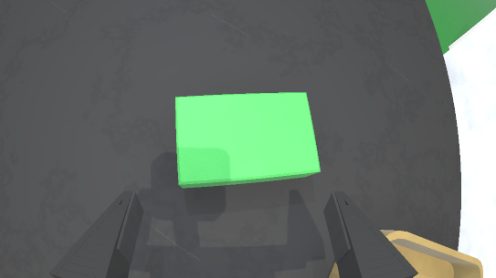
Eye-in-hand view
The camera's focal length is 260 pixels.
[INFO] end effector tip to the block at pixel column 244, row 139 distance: 4.2 cm
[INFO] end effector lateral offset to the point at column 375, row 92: Right 12.2 cm
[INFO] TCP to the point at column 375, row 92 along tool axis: 10.7 cm
